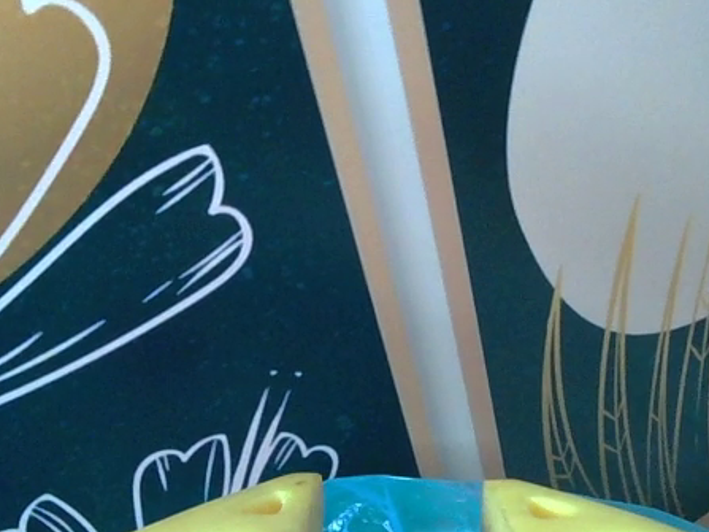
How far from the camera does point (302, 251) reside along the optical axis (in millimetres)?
220

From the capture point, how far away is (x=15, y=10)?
16.4 centimetres

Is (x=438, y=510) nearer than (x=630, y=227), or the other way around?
(x=438, y=510)

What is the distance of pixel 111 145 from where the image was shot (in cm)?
18.4

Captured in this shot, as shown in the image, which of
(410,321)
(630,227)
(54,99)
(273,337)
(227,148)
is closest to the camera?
(54,99)

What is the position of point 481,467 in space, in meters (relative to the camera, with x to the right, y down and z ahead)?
(0.061, 0.097, 0.298)

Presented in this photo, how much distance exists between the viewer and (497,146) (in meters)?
0.237

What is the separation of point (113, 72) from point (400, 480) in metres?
0.178

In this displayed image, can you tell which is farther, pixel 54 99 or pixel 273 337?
pixel 273 337

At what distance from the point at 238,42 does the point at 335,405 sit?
0.455 ft

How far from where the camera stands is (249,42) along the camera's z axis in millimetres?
189

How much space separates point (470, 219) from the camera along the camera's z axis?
244mm

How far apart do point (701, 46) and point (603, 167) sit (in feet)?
0.218

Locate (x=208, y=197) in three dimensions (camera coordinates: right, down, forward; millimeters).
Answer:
(-46, -21, 200)

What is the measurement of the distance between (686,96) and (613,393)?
0.150 m

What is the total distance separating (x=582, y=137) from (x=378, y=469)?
6.46 inches

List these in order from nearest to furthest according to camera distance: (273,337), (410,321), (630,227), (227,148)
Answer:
(227,148) → (273,337) → (410,321) → (630,227)

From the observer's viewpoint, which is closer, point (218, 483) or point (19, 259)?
point (19, 259)

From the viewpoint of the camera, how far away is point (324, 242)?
222 mm

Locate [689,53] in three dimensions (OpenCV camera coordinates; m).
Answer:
(0.141, -0.090, 0.258)

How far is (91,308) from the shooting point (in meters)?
0.198

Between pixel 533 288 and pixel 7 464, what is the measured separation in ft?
0.684

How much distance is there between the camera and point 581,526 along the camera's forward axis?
0.234 feet
